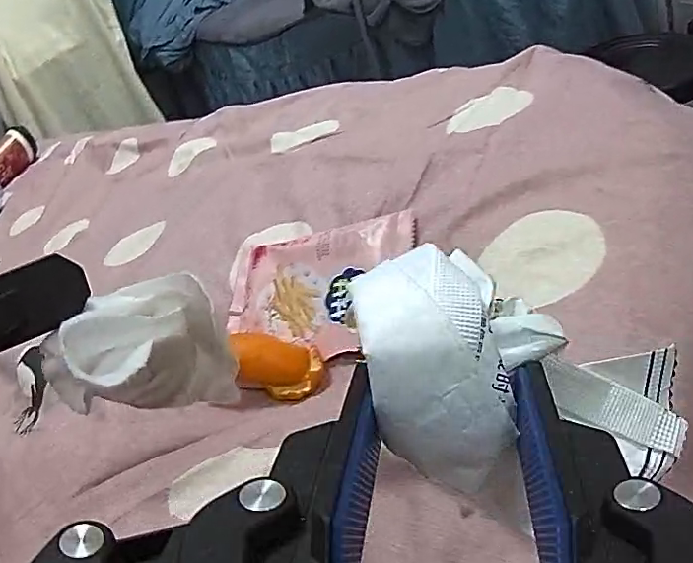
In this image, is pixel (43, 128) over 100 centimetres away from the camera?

yes

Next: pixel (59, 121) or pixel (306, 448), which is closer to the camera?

pixel (306, 448)

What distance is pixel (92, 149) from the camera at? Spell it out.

ninety-three centimetres

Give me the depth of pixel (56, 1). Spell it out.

one hundred fifty-one centimetres

